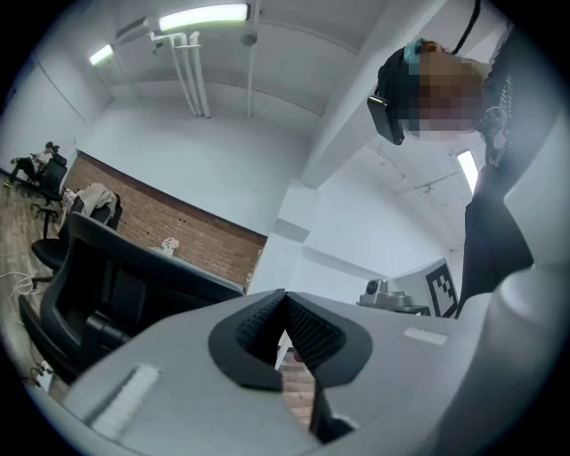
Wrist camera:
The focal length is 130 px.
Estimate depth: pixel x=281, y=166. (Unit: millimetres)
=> 1818 mm.
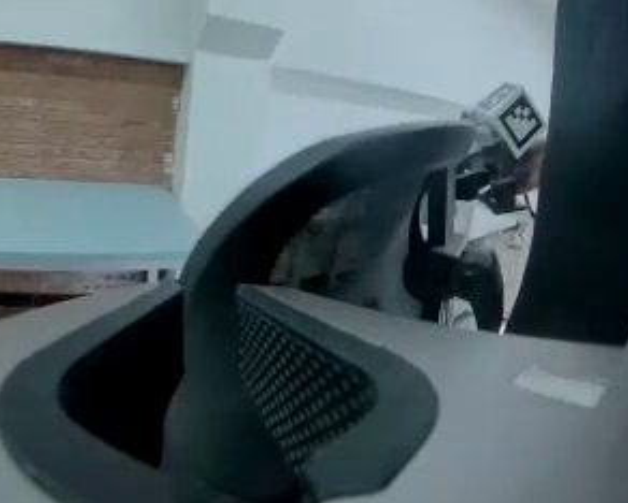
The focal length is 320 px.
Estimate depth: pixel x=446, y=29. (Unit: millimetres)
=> 2326 mm.
